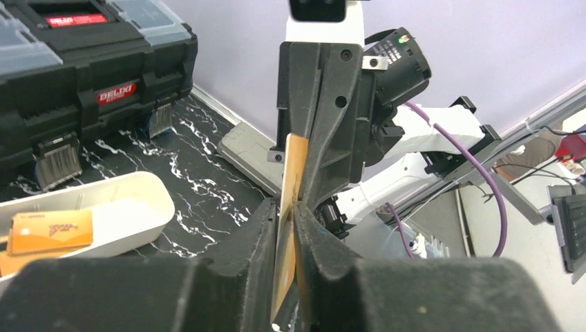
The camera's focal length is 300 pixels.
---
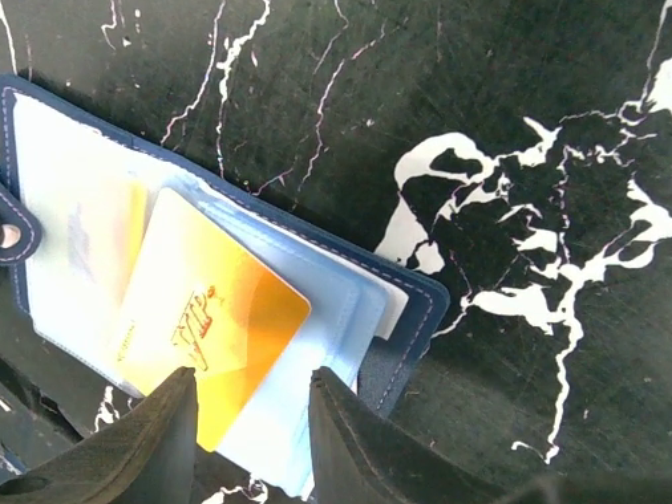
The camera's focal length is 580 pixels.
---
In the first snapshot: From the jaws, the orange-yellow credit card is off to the left as seen in the photo.
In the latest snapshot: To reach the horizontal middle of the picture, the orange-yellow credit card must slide right.
